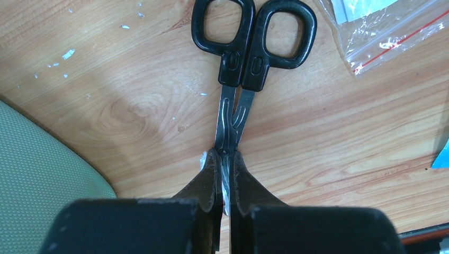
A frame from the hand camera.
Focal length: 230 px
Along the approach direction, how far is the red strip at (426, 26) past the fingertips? 3.0 centimeters.
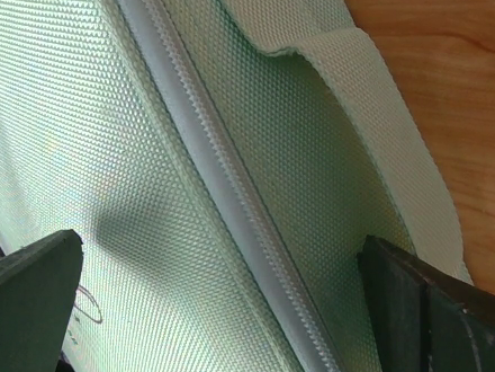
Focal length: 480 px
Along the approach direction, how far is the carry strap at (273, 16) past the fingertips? 3.6 centimeters.
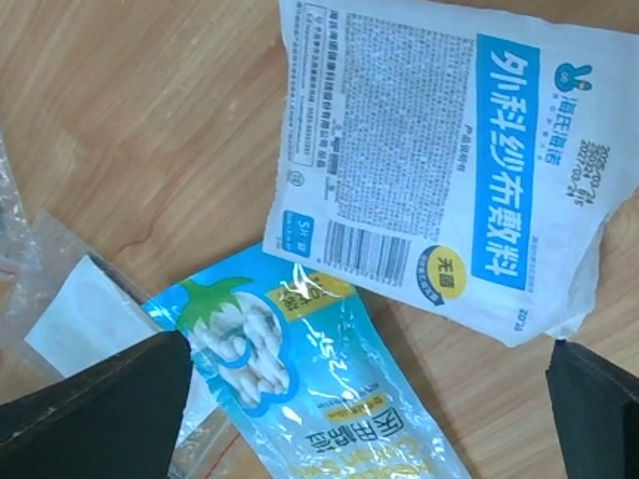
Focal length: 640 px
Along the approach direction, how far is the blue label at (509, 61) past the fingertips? 6.4 centimeters.
